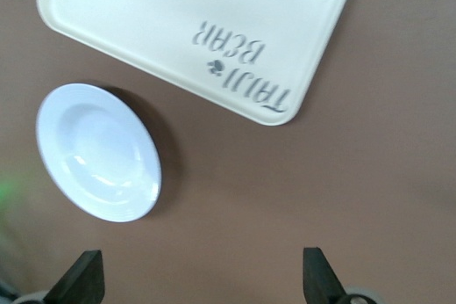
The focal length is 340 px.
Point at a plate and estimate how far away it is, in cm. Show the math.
Position in the image: (98, 154)
Opposite edges: (45, 99), (152, 206)
Span in the image = sqrt((152 - 45)**2 + (206 - 99)**2) = 151 px
Actual span ~ 21.9 cm
Distance from the camera = focal length * actual span / span in the image = 340 * 21.9 / 151 = 49.3 cm
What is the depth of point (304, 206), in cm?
43.1
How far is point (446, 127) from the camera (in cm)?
33.6
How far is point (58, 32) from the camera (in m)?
0.484
